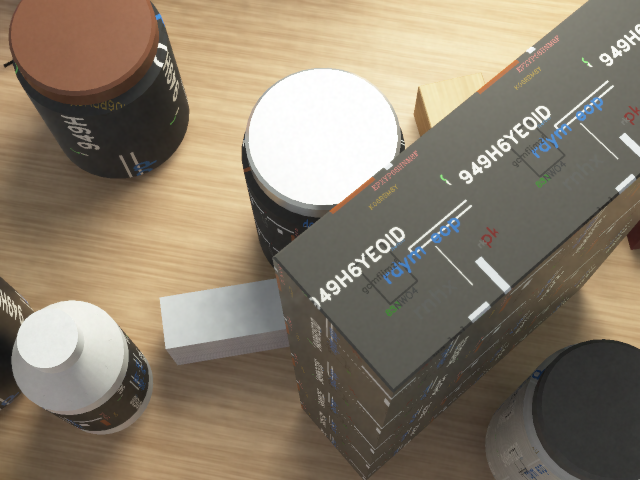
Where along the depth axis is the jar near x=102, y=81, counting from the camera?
53.8 centimeters
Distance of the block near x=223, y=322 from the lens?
56.6 centimeters
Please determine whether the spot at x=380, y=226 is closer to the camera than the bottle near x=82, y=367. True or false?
True
